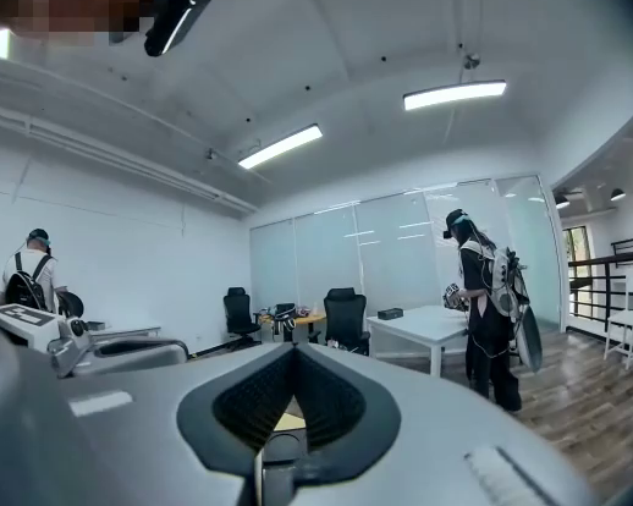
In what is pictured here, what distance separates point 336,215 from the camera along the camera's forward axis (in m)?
2.795

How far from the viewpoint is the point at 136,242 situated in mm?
1777

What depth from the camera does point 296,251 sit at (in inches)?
119.43

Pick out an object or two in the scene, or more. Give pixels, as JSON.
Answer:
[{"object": "person", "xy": [490, 308]}]

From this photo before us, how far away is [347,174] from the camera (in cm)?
277.1

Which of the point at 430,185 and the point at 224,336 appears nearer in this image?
the point at 430,185

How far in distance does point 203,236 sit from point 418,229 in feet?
10.886

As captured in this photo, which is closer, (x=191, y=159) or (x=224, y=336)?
(x=191, y=159)

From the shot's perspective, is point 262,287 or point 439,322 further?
point 262,287

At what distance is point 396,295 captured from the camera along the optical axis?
92.47 inches

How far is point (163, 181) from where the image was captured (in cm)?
186.0

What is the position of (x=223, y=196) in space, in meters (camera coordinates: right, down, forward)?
(-1.485, -0.919, 2.635)

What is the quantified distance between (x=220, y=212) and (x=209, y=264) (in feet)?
3.443

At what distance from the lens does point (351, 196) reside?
272.7 centimetres

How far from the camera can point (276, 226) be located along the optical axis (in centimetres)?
326.3

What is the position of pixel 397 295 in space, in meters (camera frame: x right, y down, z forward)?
(1.086, 0.558, 2.342)

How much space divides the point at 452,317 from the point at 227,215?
12.307 feet

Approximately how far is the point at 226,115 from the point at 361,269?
9.793 feet
